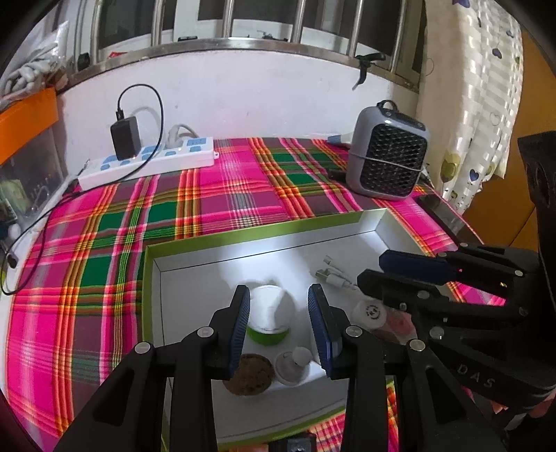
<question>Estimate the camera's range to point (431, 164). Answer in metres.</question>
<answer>0.398 metres</answer>
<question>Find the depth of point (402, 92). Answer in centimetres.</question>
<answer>41.3 centimetres</answer>
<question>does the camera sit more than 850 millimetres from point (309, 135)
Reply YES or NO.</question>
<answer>NO</answer>
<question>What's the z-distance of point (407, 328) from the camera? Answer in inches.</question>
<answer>5.6 inches</answer>
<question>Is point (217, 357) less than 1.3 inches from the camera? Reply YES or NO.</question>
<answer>NO</answer>
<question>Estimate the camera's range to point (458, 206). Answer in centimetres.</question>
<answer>66.6 centimetres</answer>
